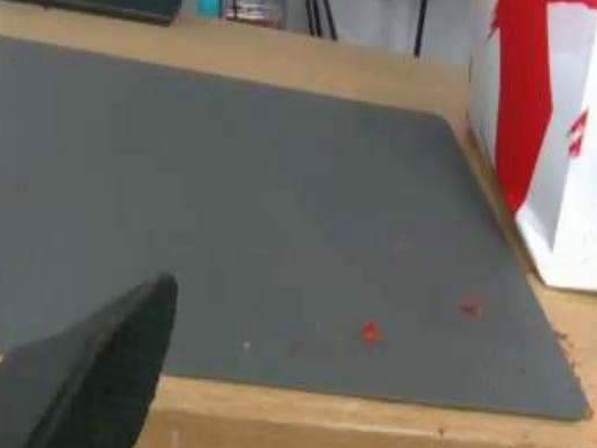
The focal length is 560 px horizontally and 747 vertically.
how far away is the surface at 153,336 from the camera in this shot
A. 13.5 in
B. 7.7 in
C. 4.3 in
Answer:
C
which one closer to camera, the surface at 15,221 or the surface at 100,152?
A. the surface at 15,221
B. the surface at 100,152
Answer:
A
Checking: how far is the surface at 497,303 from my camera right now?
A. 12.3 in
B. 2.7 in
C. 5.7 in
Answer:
A
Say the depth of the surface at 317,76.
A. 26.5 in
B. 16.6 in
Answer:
A
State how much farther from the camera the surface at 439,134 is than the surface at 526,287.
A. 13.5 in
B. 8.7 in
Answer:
B
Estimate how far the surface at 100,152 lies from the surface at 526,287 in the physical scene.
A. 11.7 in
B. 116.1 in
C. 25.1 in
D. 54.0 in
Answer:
A
